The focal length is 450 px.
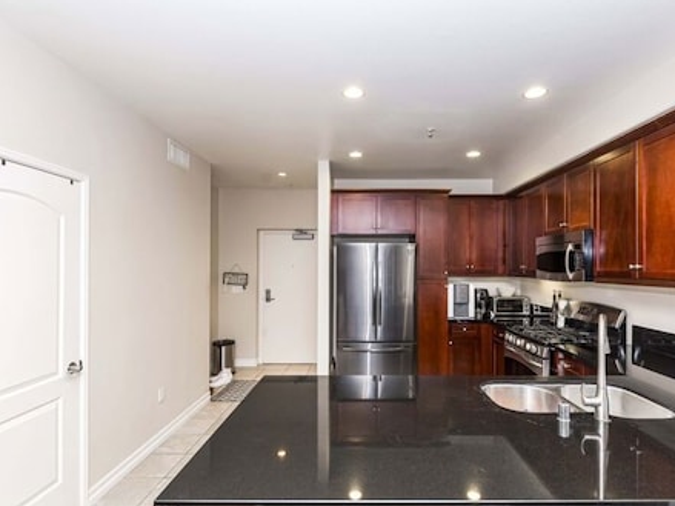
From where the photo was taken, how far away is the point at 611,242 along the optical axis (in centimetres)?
276

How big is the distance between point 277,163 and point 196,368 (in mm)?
2304

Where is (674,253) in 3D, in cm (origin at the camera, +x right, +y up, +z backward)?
(172, 0, -216)

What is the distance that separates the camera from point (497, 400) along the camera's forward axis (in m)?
2.21

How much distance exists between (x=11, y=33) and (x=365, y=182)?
3902 millimetres

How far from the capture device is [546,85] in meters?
2.72

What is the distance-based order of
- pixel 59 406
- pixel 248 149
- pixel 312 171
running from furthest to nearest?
1. pixel 312 171
2. pixel 248 149
3. pixel 59 406

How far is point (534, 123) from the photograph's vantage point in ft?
11.4

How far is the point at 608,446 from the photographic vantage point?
1.31 metres

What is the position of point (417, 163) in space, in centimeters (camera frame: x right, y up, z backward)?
(89, 97, -489)

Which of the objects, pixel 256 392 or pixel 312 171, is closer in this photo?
pixel 256 392

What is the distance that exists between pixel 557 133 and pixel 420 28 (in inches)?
80.7

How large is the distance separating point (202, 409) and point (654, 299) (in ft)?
13.7

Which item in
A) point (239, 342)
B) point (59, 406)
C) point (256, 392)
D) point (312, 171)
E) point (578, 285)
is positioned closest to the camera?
point (256, 392)

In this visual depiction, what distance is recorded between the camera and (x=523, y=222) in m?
4.41

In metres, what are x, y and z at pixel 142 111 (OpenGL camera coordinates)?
(-1.41, 1.02, -3.40)

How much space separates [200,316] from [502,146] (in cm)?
348

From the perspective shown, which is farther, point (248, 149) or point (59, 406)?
point (248, 149)

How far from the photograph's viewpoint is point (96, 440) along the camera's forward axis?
2.91 meters

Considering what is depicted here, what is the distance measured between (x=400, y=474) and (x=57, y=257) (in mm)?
2321

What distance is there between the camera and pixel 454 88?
2798 mm

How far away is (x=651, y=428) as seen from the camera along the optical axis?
4.84ft

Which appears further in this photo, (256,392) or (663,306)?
(663,306)
